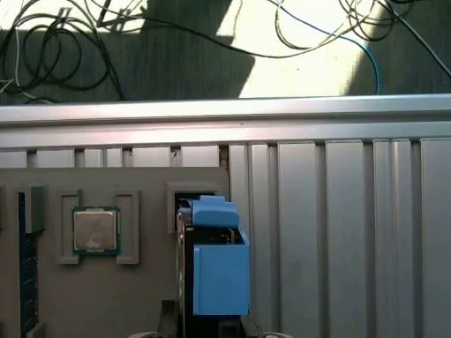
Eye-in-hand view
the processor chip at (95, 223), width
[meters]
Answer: Just about 0.035 m.
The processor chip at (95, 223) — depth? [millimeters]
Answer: 267 mm from the camera.
